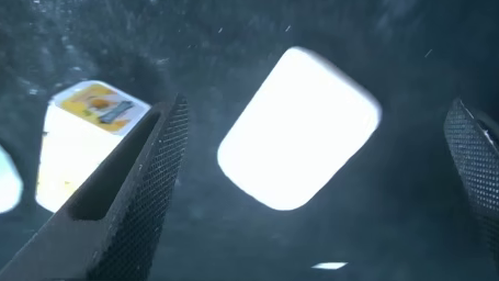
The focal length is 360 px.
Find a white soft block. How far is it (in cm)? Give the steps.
Location: (308, 120)
Edges: (251, 100), (340, 167)
Size in the image = √((340 − 251)² + (167 − 100)²) = 111 px
Actual size ≈ 5.9 cm
Distance from the camera = focal length × actual size ÷ size in the image = 360 × 5.9 ÷ 111 = 19.1 cm
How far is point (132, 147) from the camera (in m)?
0.097
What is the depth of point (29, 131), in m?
0.249
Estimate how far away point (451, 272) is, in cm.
23.4
